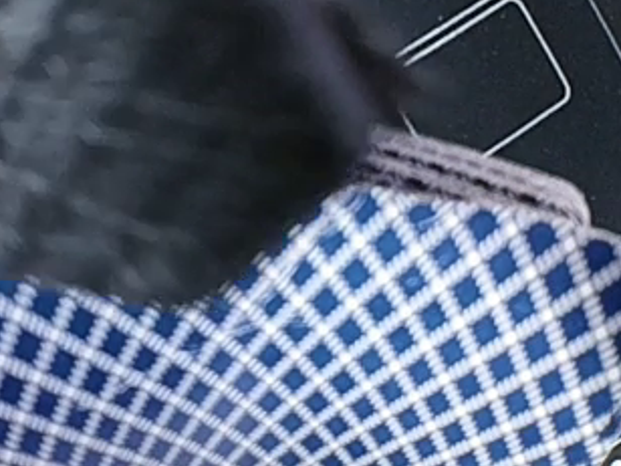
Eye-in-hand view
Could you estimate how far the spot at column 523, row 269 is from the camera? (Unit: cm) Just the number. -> 4.9
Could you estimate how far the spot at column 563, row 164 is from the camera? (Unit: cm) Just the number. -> 18.4
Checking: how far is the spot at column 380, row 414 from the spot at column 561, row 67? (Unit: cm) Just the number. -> 15.0
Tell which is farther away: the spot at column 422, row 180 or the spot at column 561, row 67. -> spot at column 561, row 67
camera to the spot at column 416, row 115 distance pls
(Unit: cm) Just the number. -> 17.9
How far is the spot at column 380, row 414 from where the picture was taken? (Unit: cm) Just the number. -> 5.8
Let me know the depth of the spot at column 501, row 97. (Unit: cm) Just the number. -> 17.9
